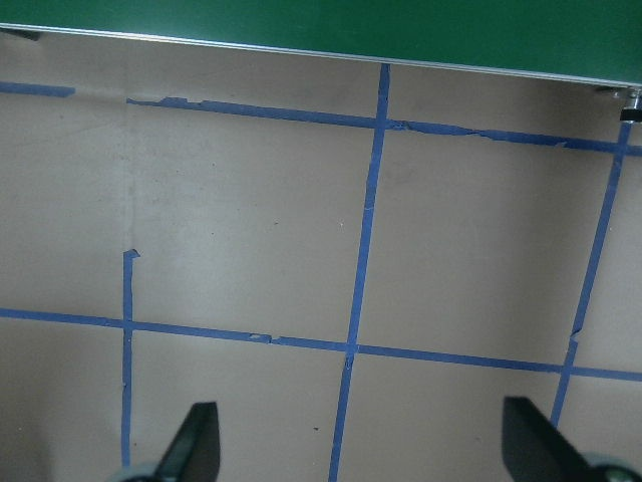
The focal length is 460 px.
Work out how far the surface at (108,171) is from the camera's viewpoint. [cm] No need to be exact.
Approximately 47cm.

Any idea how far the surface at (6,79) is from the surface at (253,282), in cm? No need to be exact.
They're about 31cm apart.

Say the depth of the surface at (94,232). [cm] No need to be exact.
49cm from the camera.

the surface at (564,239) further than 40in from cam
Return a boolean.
false

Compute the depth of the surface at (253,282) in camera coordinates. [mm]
It's 496mm away.

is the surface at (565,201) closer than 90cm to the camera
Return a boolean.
true

